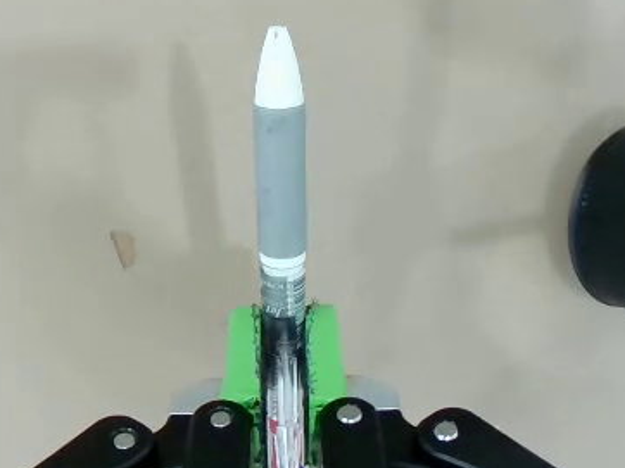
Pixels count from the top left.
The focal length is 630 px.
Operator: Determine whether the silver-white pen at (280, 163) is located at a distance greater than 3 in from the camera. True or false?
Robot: true
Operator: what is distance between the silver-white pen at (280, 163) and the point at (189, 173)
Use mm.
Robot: 93
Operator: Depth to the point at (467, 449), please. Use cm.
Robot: 9.9
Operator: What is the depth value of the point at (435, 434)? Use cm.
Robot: 10.3
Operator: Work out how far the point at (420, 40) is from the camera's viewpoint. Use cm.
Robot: 21.4
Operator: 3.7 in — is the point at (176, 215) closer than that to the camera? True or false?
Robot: false
